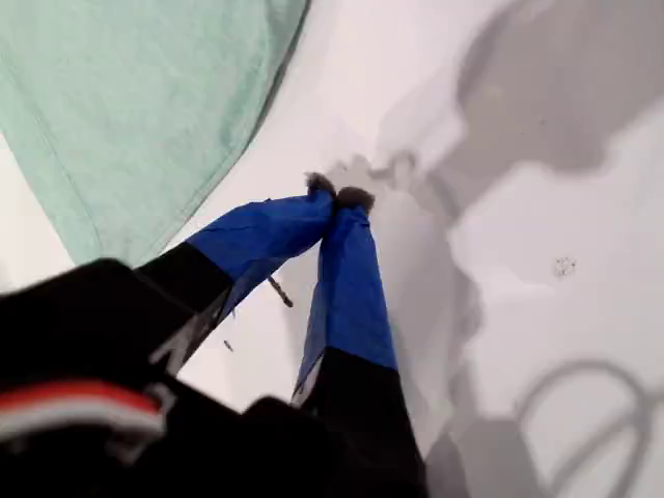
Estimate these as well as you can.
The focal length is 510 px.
How far away does point (558,240) sit from the point where this was shot? (Unit: m)
Answer: approximately 0.175m
